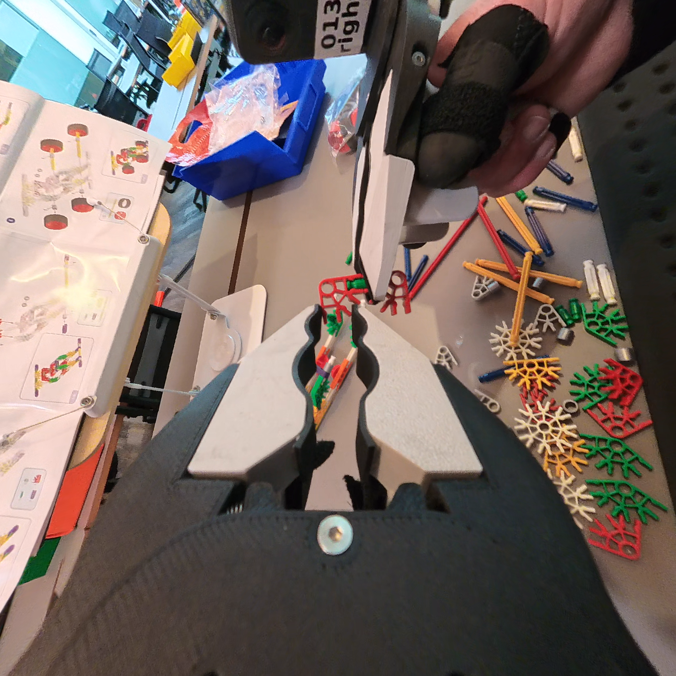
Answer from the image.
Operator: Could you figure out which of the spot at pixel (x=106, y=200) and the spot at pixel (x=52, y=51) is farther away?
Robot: The spot at pixel (x=52, y=51).
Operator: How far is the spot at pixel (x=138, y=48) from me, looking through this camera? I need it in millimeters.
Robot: Roughly 3716 millimeters.
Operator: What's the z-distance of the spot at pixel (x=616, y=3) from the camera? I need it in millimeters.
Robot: Roughly 130 millimeters.
